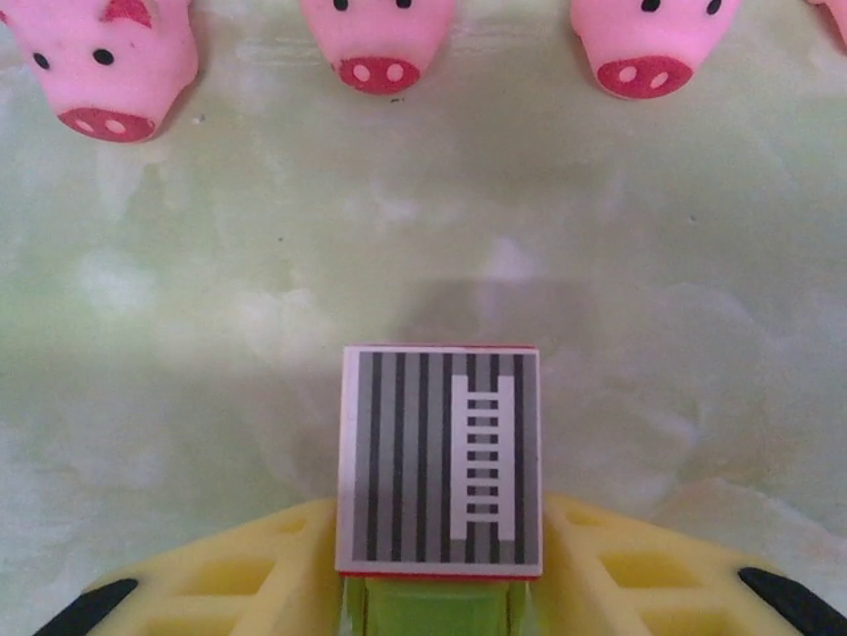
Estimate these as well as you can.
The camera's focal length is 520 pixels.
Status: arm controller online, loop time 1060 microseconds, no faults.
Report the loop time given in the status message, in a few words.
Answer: 1060 microseconds
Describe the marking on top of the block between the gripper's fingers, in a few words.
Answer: Grey stripes with a white ladder
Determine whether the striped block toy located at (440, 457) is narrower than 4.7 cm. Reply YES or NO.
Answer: YES.
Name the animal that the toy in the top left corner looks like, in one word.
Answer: Pig
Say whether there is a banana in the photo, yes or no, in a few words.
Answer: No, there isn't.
